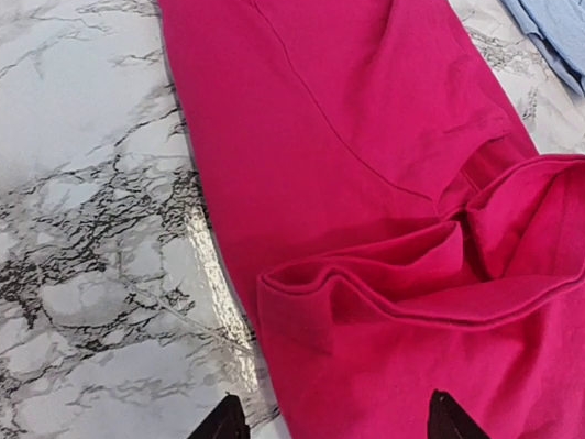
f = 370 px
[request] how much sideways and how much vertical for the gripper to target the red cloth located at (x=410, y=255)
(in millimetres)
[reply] Needs 32 mm right and 6 mm up to point at the red cloth.
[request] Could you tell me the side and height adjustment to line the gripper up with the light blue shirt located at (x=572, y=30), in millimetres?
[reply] 271 mm right and 148 mm up, then it's aligned.
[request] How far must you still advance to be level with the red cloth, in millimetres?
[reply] It's 76 mm.
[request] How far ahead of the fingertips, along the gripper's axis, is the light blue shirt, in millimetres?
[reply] Around 325 mm forward.
